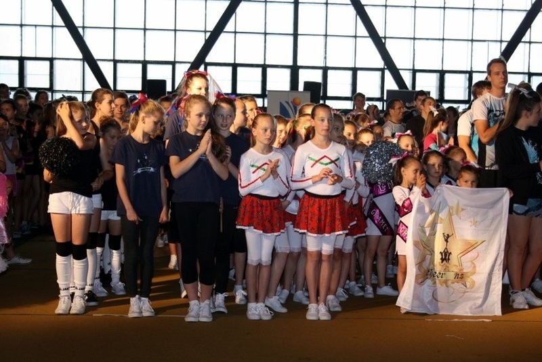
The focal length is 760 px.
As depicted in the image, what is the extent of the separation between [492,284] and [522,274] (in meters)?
0.62

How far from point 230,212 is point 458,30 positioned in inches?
761

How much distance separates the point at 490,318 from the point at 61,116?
13.1 feet

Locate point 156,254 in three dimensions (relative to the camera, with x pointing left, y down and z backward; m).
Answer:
(1.50, 0.96, -9.89)

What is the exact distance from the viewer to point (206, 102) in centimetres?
611

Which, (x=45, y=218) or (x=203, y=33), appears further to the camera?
(x=203, y=33)

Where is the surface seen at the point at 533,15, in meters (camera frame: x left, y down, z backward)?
(-8.24, -5.20, -23.81)

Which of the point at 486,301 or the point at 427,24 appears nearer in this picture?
the point at 486,301

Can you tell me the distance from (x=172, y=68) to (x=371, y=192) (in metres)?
16.8

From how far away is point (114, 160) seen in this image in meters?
6.19

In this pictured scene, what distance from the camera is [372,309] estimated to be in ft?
22.0

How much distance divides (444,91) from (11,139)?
17.4 m

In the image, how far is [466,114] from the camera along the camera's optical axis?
7812 millimetres

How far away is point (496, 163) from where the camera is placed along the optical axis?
707 cm

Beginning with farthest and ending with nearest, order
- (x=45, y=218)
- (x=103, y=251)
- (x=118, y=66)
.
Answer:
(x=118, y=66) → (x=45, y=218) → (x=103, y=251)

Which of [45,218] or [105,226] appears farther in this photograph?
[45,218]

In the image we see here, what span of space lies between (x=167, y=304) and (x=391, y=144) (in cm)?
256

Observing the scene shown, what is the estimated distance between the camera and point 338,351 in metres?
5.25

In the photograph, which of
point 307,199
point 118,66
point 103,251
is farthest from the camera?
point 118,66

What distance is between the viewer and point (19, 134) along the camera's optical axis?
432 inches

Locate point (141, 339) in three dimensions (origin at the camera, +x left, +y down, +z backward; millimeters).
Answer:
(939, 1145, -5492)

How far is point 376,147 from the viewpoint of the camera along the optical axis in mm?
7164

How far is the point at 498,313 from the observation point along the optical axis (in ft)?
21.1
